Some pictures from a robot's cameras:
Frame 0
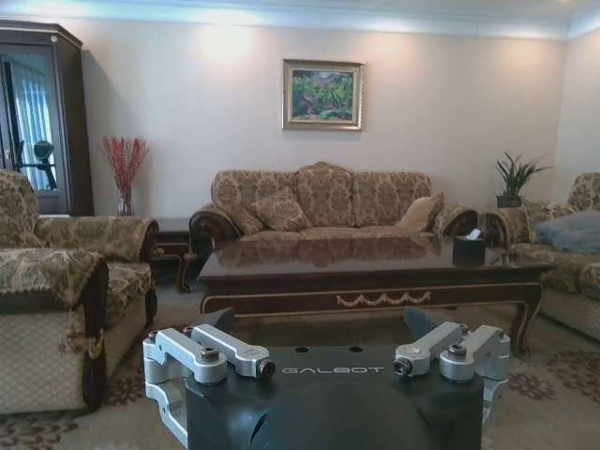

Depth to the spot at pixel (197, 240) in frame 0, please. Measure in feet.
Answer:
8.9
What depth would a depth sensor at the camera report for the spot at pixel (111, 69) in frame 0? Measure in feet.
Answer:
10.4
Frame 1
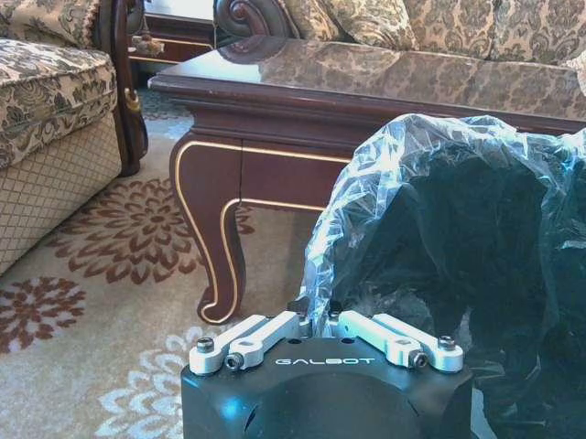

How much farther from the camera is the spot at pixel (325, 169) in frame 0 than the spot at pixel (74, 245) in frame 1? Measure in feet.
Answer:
7.8
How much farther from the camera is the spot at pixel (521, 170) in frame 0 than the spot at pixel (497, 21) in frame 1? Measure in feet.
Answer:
5.2
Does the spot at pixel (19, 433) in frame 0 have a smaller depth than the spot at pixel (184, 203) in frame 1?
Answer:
no
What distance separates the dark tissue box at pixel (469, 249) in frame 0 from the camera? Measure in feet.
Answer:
6.1
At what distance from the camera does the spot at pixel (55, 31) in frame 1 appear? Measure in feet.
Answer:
3.1
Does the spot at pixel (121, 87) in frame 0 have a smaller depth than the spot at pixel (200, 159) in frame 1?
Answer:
no
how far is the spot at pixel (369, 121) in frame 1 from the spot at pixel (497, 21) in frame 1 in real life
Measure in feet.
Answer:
6.3
